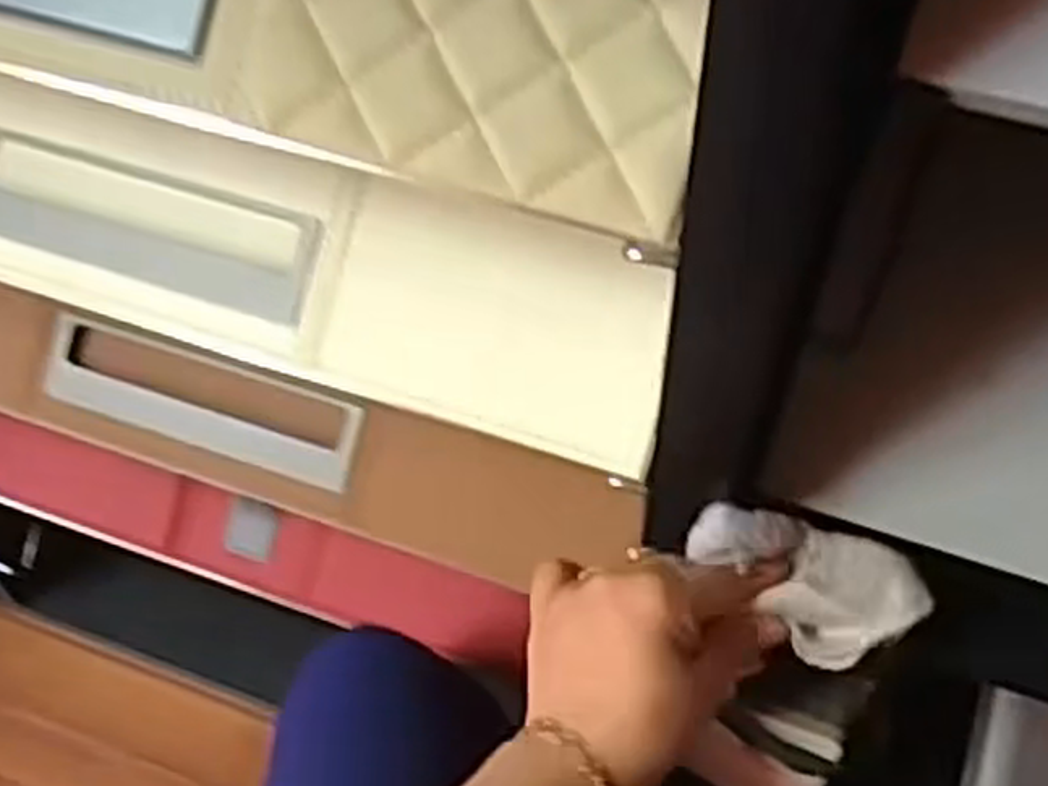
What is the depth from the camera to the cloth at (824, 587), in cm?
52.1
